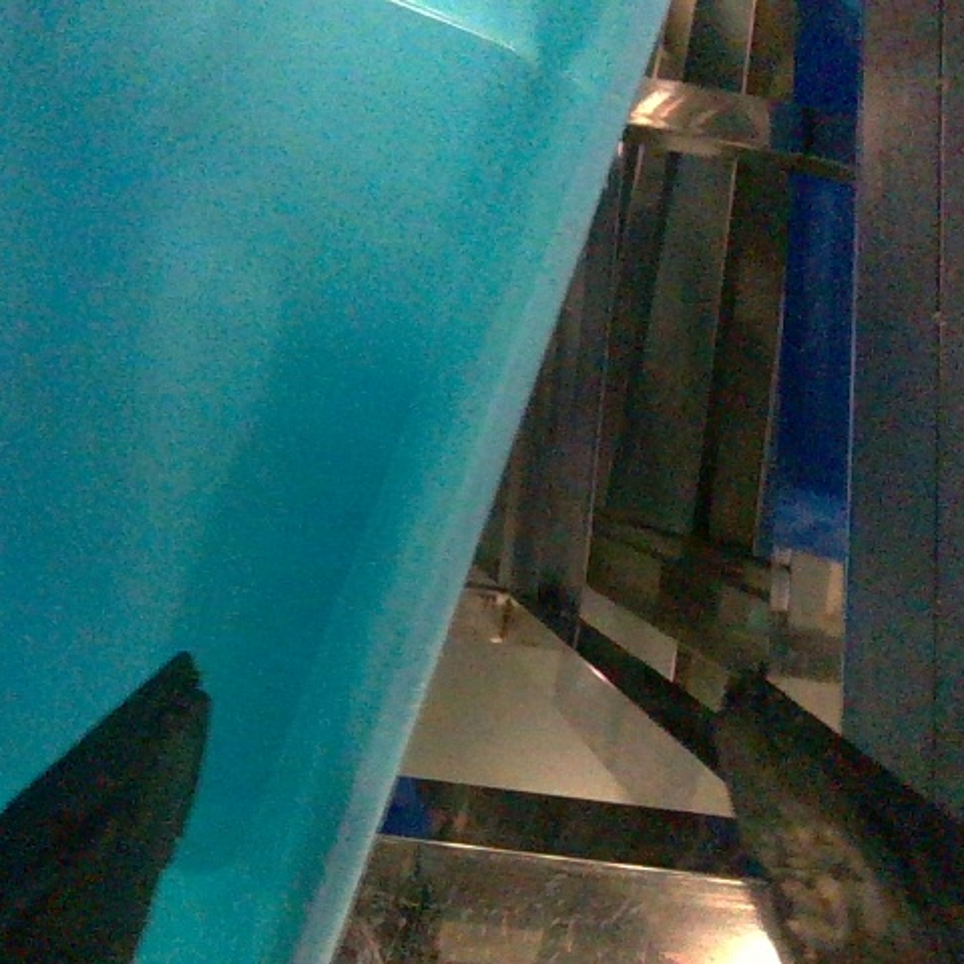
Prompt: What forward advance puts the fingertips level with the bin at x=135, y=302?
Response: 9.4 centimetres

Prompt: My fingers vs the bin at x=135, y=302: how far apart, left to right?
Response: 6.5 centimetres left

